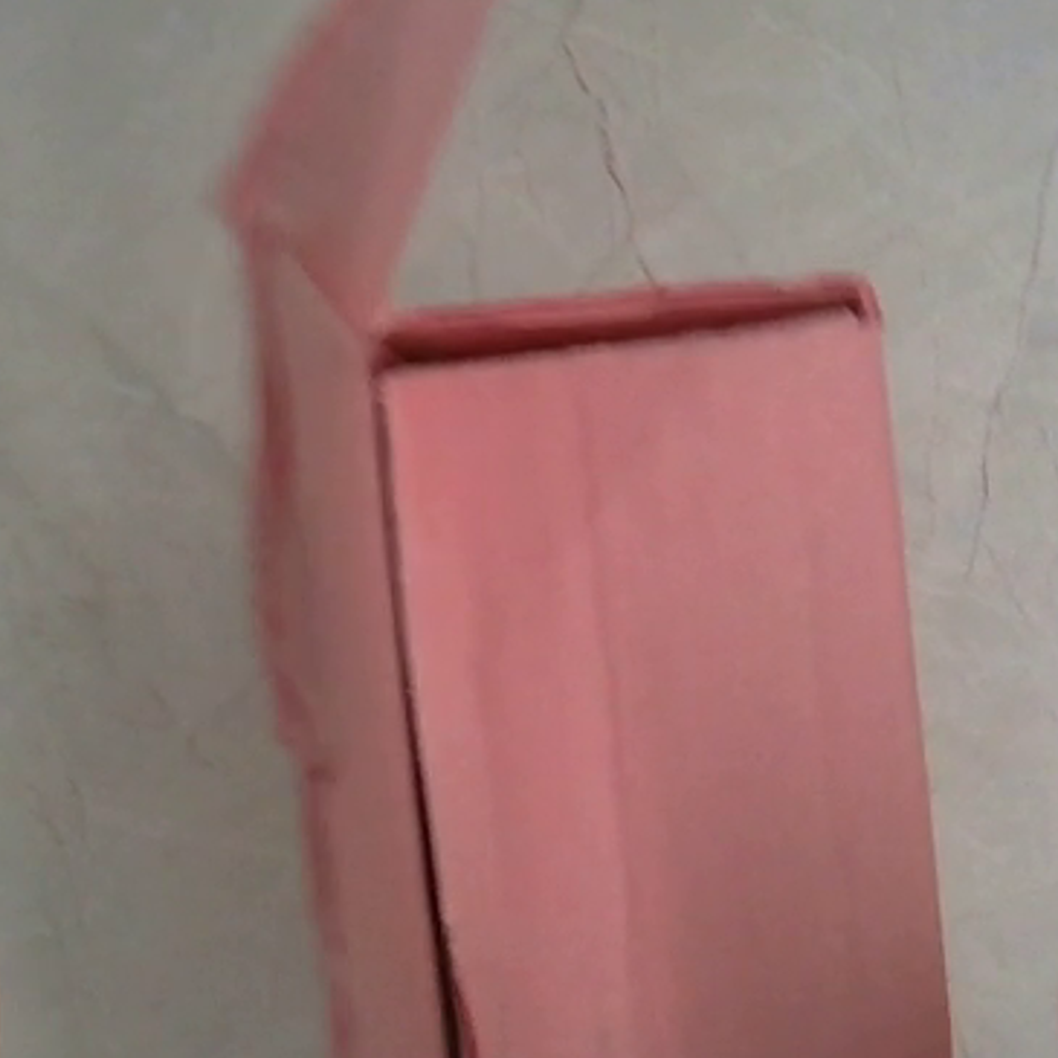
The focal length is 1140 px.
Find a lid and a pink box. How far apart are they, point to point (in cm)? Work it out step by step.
Lid: at (331, 178), depth ≈ 19.6 cm
Pink box: at (586, 642), depth ≈ 8.6 cm
Difference in the image plane ≈ 8.0 cm
Depth difference = 19.6 − 8.6 = 11.0 cm
Distance = √(difference in the image plane² + depth difference²) = √(8.0² + 11.0²) = 13.6 cm
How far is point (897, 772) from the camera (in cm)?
8.6
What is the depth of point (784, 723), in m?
0.086
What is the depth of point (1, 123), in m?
0.203
